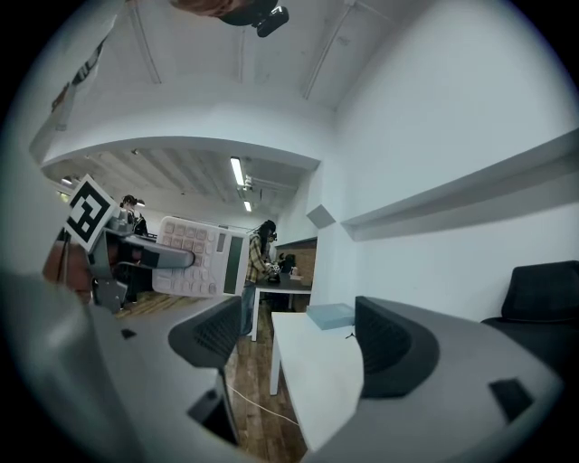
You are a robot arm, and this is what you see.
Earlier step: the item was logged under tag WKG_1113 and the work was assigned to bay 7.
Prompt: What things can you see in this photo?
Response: I can see gripper jaws, a calculator, a white table with a pale blue item on it, a black chair, people in the background, ceiling lights and a wooden floor.

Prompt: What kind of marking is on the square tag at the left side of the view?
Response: The tag has a black and white blocky pattern, like a printed marker code.

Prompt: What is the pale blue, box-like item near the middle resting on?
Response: It is resting on the white table.

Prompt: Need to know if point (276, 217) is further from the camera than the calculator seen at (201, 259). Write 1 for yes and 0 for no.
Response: 1

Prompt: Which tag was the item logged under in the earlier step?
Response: WKG_1113

